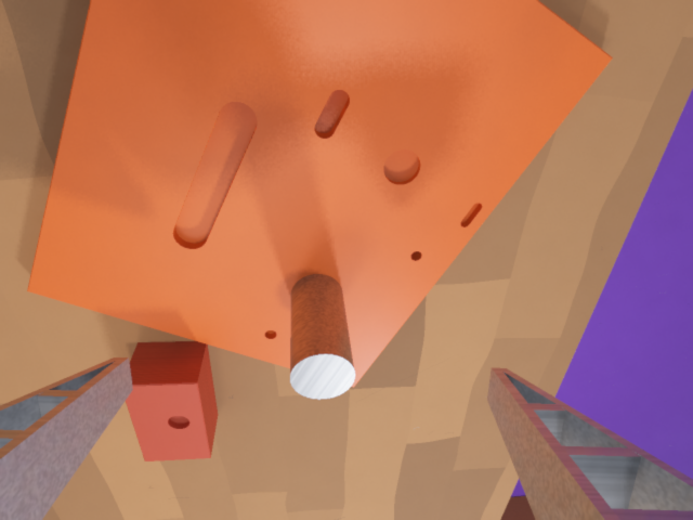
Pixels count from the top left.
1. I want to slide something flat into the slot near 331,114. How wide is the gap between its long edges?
0.8cm
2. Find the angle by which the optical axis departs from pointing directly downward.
34°
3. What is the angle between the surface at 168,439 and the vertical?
90°
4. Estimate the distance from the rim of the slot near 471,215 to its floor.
0.4cm
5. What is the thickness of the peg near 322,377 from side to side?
2.6cm
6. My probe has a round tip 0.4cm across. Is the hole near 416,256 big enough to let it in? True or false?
true
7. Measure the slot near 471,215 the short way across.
0.5cm
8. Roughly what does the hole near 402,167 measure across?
1.6cm
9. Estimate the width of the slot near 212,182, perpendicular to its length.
1.4cm
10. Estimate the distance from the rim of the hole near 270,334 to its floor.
0.4cm
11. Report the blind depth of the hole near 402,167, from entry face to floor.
0.3cm
